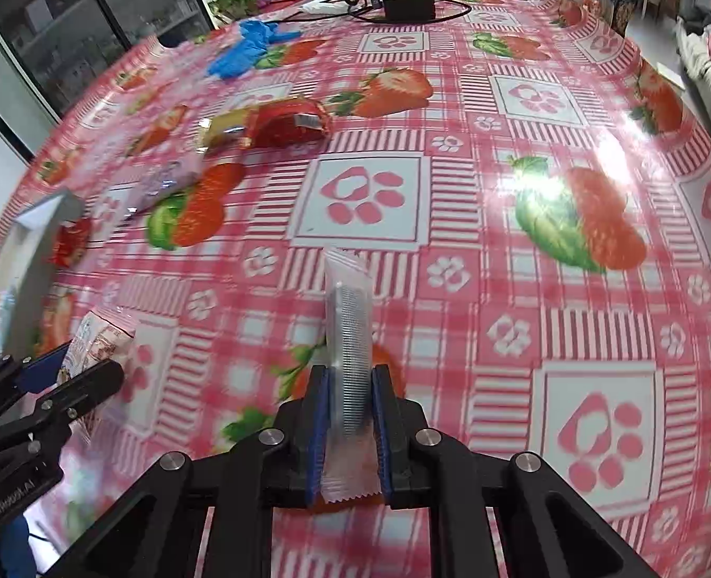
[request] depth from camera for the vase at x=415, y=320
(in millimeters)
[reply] not in the image
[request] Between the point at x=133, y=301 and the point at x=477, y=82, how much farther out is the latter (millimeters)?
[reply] 37
